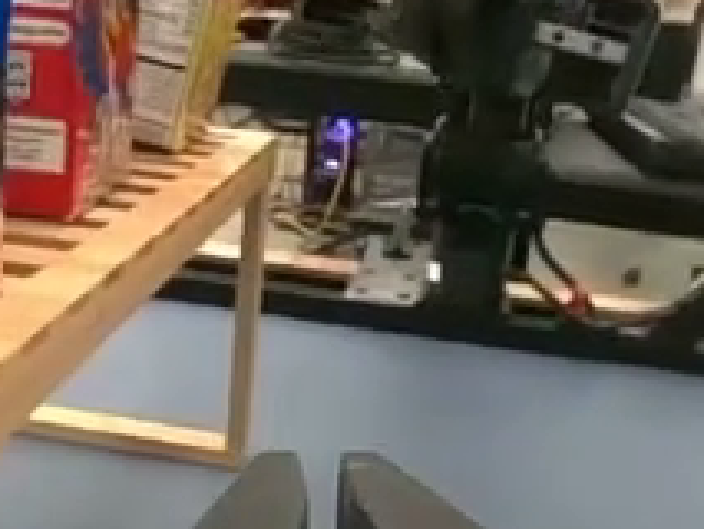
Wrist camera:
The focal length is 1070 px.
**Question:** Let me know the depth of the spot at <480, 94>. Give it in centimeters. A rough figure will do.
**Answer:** 72 centimeters

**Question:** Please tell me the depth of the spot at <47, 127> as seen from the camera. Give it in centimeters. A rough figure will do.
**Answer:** 30 centimeters

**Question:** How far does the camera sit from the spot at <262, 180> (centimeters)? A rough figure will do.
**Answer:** 49 centimeters

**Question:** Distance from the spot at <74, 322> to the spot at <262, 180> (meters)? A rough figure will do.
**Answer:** 0.25 meters

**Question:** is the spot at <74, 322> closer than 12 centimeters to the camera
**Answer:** No

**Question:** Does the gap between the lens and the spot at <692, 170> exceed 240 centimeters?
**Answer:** No

